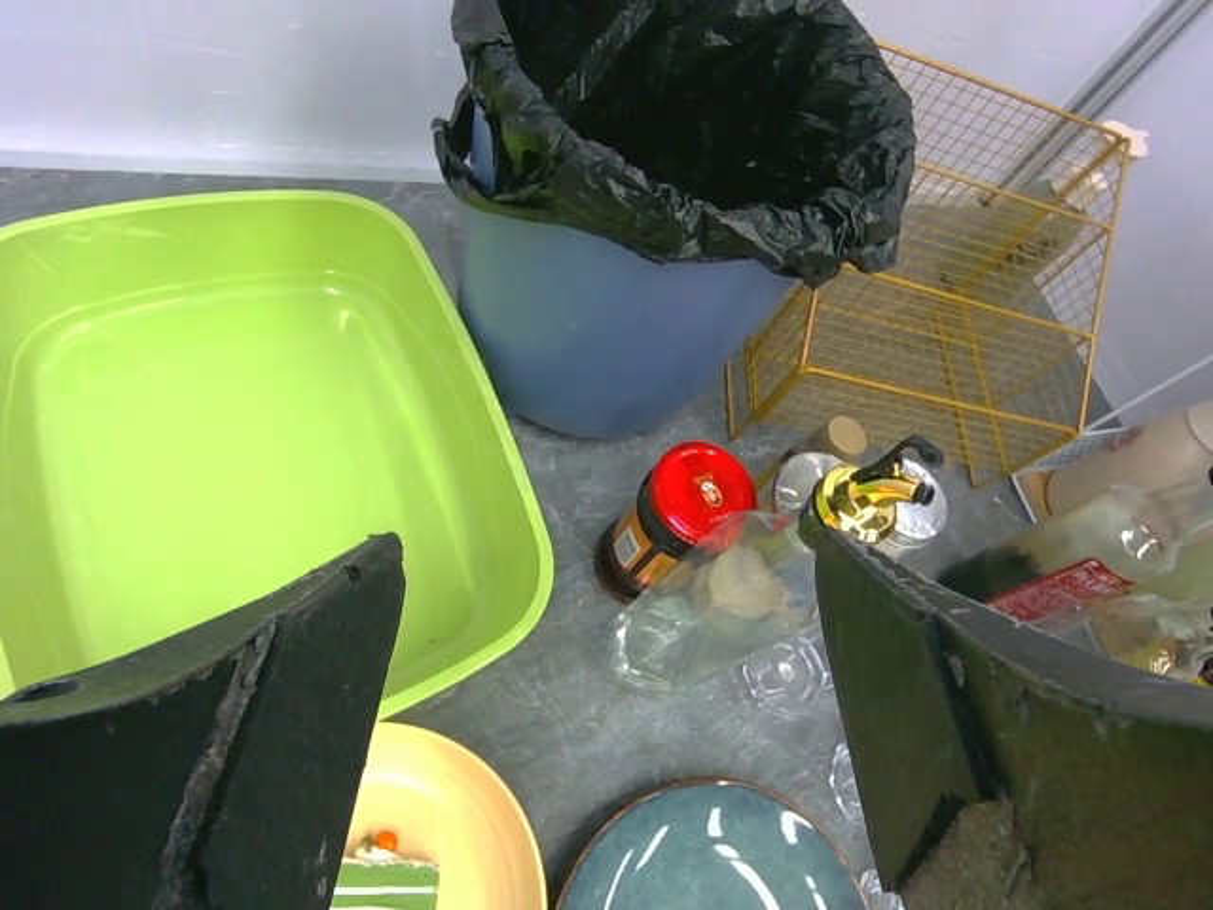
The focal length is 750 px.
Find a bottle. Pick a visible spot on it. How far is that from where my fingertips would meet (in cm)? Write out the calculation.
Where the fingertips would meet: pixel (606, 554), depth ≈ 14.9 cm
Bottle: pixel (1085, 554), depth ≈ 49.4 cm
Forward = object depth - fingertip depth = 49.4 - 14.9 = 34.5 cm
Right of the fingertips ≈ 31.5 cm
Down from the fingertips ≈ 4.6 cm
Distance = sqrt(forward^2 + right^2 + down^2) = sqrt(34.5^2 + 31.5^2 + 4.6^2) = 46.9 cm
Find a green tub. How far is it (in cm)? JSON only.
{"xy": [247, 387], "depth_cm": 51.7}
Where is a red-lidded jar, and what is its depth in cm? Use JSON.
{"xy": [696, 484], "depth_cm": 43.5}
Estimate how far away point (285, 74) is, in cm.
57.4
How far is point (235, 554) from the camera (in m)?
0.464
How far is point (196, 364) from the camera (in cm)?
51.3
